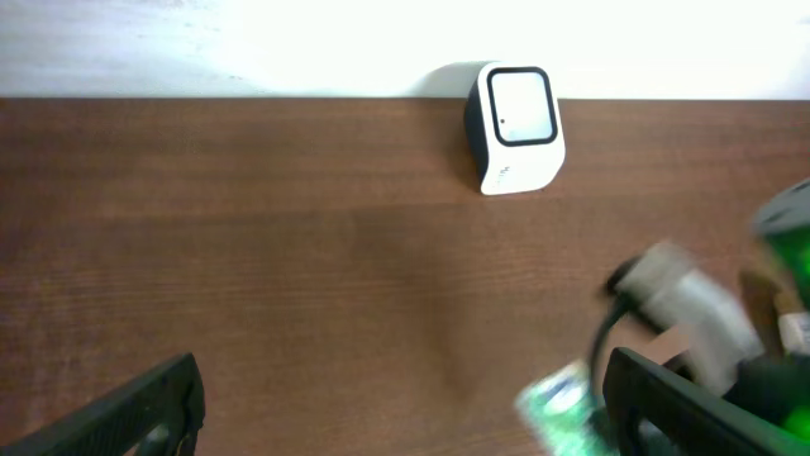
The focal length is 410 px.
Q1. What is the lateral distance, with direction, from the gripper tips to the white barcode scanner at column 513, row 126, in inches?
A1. From here, 4 inches to the right.

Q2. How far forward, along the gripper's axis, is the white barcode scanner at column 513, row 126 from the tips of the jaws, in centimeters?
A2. Something like 37 centimeters.

